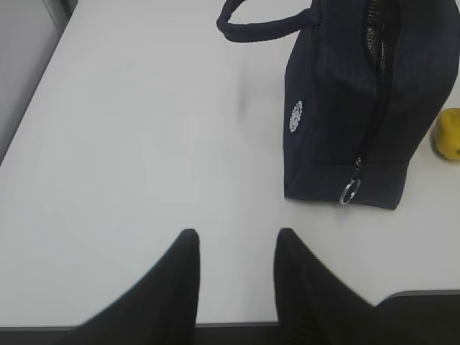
> In the gripper frame, how far must I translate up or down so I'm aligned with the lunch bag at pixel (338, 108)?
Up: 0.01m
> Quick one: depth of the lemon at pixel (449, 132)?
0.42m
> What's the approach distance from the fingertips to the lunch bag at pixel (338, 108)?
0.20m
